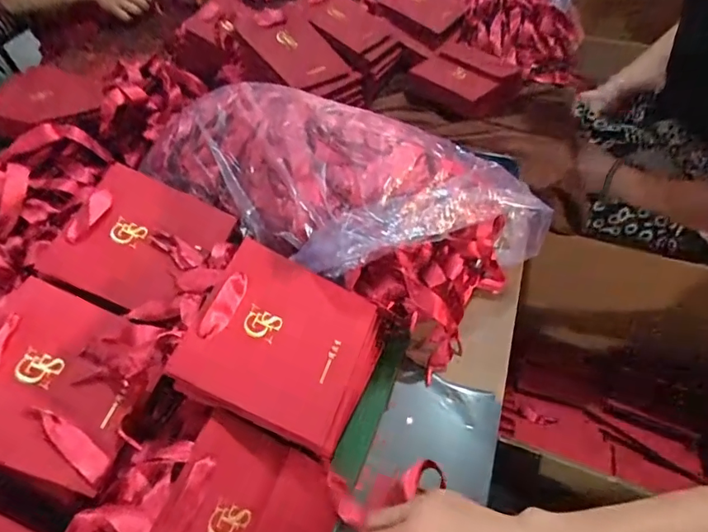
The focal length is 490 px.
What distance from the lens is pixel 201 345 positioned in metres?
0.392

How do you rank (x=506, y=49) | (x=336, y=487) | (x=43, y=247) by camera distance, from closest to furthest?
(x=336, y=487) → (x=43, y=247) → (x=506, y=49)

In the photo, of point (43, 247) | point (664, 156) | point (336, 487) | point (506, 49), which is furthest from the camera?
point (506, 49)

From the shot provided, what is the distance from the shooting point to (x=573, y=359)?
0.940 meters

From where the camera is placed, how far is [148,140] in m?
0.647

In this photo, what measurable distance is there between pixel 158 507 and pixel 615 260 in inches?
29.59

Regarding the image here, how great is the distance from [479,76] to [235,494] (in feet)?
2.307

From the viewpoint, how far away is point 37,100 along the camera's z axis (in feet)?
2.515

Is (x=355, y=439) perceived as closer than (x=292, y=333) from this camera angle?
No

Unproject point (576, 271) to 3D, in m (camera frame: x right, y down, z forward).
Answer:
(0.383, 0.009, 0.842)

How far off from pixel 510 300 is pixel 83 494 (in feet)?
1.461

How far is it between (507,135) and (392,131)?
0.271 metres

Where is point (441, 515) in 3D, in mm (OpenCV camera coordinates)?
(62, 175, 343)

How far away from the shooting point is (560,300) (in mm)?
882

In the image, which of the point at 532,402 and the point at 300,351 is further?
the point at 532,402

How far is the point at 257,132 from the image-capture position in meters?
0.537

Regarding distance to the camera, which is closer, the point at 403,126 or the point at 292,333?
the point at 292,333

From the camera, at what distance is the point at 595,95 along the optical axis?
87.2 centimetres

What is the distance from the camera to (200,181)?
1.817 feet

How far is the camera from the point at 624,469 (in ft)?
2.358

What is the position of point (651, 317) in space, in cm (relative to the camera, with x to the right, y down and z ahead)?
(51.0, 8.8, 83.8)

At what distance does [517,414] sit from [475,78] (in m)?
0.549

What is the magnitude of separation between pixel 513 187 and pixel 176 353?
1.192 feet
